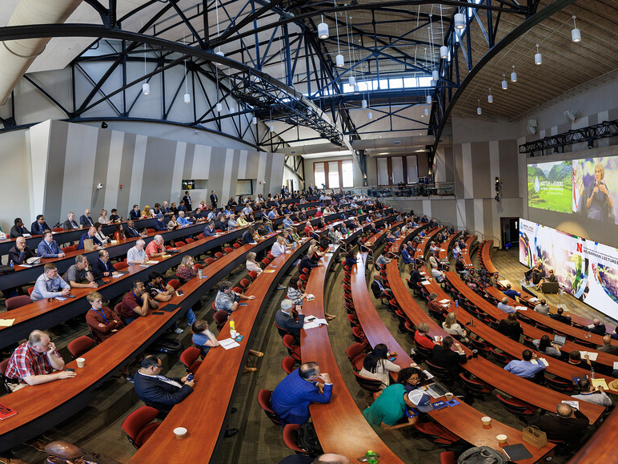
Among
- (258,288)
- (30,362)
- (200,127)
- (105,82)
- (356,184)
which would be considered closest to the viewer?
(30,362)

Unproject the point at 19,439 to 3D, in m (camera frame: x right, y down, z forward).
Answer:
(-2.38, 1.70, 3.24)

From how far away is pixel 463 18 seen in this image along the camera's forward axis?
1097 centimetres

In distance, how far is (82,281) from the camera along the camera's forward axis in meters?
6.65

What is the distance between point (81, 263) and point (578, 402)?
23.8 ft

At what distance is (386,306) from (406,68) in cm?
1773

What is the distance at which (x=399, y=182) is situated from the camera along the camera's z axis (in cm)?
3613

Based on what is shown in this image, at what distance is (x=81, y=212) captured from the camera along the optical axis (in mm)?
12825

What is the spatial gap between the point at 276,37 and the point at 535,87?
33.5ft

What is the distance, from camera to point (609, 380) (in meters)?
6.36

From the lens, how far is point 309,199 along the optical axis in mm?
26154

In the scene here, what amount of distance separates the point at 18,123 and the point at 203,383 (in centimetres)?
1214

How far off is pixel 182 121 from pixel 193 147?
6.42 feet

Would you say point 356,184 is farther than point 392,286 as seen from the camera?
Yes

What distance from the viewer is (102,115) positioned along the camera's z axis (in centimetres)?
1501

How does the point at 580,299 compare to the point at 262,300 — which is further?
the point at 580,299

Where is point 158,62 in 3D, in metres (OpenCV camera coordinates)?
(-6.37, -7.14, 17.04)

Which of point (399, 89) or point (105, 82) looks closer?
point (105, 82)

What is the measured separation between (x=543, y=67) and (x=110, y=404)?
52.2ft

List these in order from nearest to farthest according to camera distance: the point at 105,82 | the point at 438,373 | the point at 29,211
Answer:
the point at 438,373 → the point at 29,211 → the point at 105,82

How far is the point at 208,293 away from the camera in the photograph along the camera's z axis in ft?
30.0

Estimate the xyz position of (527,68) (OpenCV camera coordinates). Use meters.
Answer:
(7.37, -5.56, 14.75)

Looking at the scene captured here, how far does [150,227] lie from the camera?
1274 centimetres
